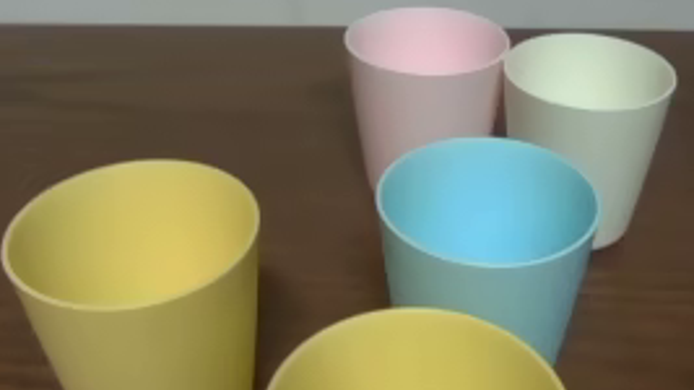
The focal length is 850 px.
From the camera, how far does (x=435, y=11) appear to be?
0.406 metres

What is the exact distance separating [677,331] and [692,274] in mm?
41

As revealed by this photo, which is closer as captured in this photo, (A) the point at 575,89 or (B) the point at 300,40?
(A) the point at 575,89

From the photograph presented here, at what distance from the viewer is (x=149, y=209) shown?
305 millimetres

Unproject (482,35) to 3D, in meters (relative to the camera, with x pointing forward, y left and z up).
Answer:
(0.395, -0.065, 0.076)

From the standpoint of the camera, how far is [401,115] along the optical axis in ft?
1.208

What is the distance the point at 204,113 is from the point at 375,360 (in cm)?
29.7

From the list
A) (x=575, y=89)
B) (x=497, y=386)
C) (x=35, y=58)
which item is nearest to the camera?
(x=497, y=386)

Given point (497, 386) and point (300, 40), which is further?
point (300, 40)

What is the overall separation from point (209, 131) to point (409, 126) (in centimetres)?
16.0

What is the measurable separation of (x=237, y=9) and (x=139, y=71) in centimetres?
8.8

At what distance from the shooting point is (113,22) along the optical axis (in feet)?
2.016

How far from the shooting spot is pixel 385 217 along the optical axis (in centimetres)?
27.4

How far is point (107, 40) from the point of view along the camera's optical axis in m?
0.598

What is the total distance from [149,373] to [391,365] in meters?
0.074

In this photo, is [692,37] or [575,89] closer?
[575,89]

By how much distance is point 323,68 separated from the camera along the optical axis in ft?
1.813

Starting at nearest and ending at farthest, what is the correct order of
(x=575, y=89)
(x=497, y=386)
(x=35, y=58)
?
(x=497, y=386) → (x=575, y=89) → (x=35, y=58)

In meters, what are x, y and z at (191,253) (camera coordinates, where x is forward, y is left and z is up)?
(0.310, 0.053, -0.020)

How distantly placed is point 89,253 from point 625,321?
212mm

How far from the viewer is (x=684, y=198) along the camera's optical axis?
0.420m

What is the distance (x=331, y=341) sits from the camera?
23.3 centimetres

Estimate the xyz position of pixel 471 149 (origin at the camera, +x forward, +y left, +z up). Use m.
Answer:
(0.307, -0.046, 0.017)
